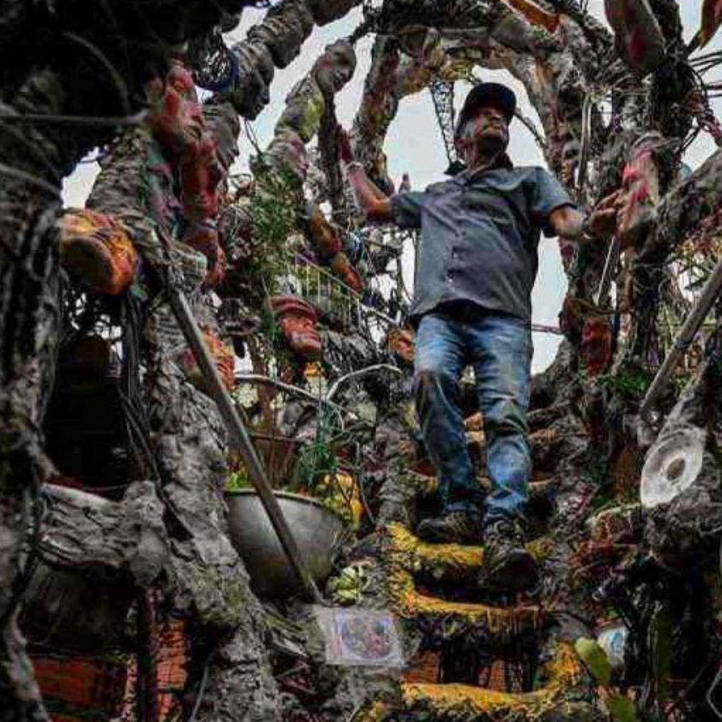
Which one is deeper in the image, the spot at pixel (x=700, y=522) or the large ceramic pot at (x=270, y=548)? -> Looks like the large ceramic pot at (x=270, y=548).
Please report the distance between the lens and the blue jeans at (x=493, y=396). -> Roughly 3.29 metres from the viewpoint.
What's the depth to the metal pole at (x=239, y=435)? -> Roughly 2.27 metres from the viewpoint.
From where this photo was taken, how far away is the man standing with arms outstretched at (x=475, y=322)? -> I'd say 3.44 metres.
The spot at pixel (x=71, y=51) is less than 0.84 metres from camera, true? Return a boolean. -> false
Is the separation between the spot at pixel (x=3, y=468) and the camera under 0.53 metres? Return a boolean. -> false
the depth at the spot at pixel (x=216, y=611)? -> The depth is 2.09 metres.
